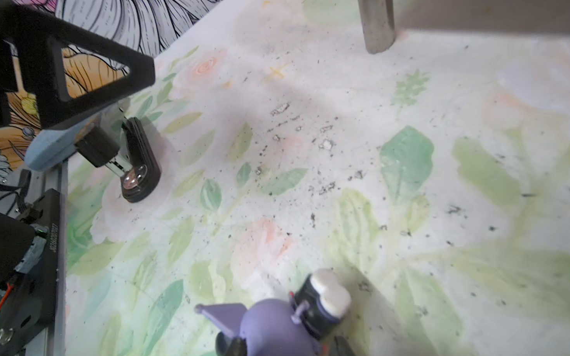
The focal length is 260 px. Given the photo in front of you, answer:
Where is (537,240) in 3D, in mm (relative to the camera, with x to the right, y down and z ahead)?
(109, 26, 109)

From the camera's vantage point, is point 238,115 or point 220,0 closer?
point 238,115

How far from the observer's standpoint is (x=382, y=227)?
140 millimetres

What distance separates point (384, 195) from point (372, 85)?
0.10 meters

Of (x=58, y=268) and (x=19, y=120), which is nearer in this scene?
(x=58, y=268)

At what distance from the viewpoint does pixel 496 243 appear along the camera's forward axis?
4.50 inches

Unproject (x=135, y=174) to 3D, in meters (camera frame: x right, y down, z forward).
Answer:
(-0.150, -0.002, 0.264)

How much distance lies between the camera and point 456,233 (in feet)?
0.41

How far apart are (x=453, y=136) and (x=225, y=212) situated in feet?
0.52

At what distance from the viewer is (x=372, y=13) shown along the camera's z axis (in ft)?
0.68

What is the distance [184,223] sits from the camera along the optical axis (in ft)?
0.69

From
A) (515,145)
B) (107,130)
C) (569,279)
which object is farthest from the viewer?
(107,130)

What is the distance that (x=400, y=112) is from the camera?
0.594ft

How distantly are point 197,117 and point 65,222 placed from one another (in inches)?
7.37

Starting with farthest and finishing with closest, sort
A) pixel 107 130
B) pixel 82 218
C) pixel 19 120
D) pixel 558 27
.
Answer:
pixel 19 120
pixel 82 218
pixel 107 130
pixel 558 27

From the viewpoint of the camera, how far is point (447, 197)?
13.5 centimetres

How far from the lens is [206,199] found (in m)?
0.21

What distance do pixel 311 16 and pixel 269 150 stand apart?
0.19 meters

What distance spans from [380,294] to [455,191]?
65 millimetres

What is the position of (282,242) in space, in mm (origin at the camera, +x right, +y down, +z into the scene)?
(-2, 39, 161)

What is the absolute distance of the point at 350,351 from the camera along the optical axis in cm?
7.7

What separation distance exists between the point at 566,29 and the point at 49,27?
312 millimetres

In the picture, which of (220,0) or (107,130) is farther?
(220,0)
